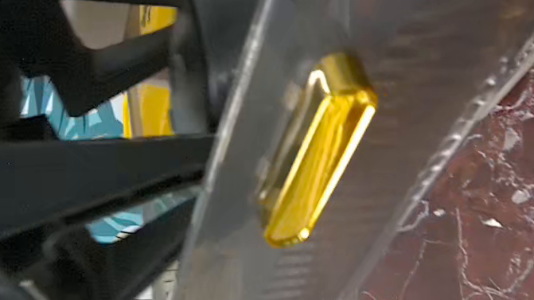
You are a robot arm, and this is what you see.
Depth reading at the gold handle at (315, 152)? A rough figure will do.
Approximately 11 centimeters

